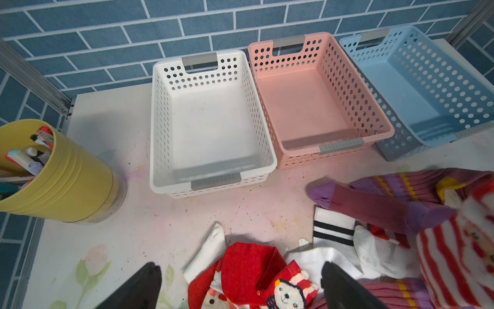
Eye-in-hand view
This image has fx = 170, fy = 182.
Prompt: If the hand keeps moving straight where it points, how far until the fingertips are level with the white basket @ (x=213, y=151)?
Response: 0.295 m

Prompt: Quick one: lateral offset from the jaws to the yellow cup @ (x=76, y=191)?
Response: 0.242 m to the left

Prompt: Checking: how far is the yellow cup @ (x=76, y=191) from my camera right now?
Response: 0.254 m

Prompt: How far apart are the jaw tips and the white sock @ (x=211, y=251)?
Response: 0.229 m

